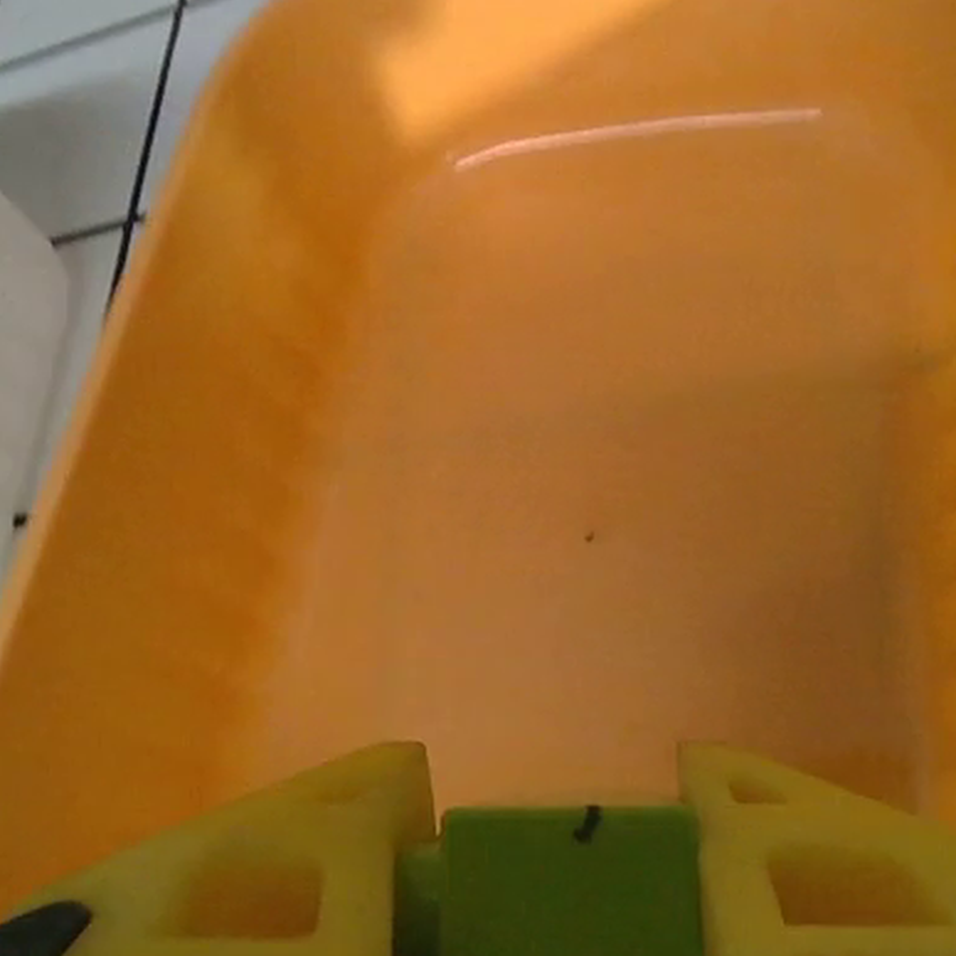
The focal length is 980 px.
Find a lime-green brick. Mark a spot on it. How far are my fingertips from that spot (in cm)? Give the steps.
Where the fingertips would meet: at (545, 800), depth ≈ 9.3 cm
Lime-green brick: at (570, 927), depth ≈ 6.0 cm
Forward = object depth - fingertip depth = 6.0 - 9.3 = -3.3 cm
Right of the fingertips ≈ 0.1 cm
Down from the fingertips ≈ -0.4 cm
Straight-line distance = √(forward² + right² + down²) = √((-3.3)² + 0.1² + (-0.4)²) = 3.3 cm
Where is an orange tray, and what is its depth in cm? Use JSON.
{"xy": [599, 457], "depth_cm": 20.9}
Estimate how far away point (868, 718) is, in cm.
16.8
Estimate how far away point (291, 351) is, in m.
0.227
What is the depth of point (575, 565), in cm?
19.9
